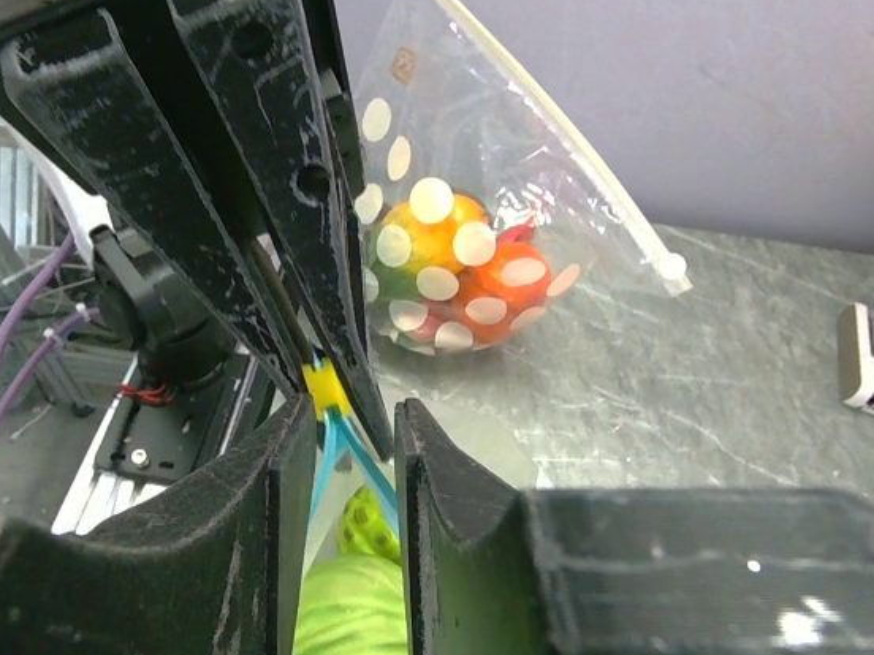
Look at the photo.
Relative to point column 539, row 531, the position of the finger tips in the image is higher.
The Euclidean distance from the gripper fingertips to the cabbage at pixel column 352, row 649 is 11.9cm.
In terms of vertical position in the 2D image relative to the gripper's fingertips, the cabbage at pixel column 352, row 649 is further down.
